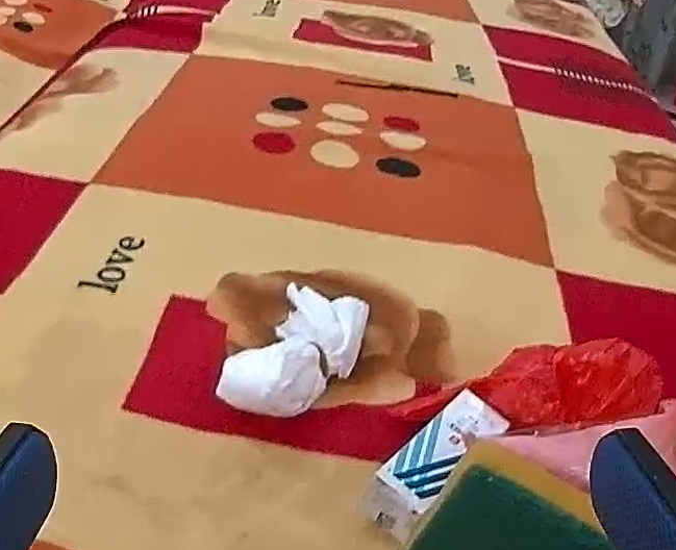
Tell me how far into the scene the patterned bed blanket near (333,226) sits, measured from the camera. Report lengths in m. approximately 0.430 m
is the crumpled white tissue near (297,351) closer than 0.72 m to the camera yes
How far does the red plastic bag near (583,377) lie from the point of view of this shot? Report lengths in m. approximately 0.279 m
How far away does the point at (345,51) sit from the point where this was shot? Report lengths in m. approximately 0.675 m
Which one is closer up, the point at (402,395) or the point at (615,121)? the point at (402,395)
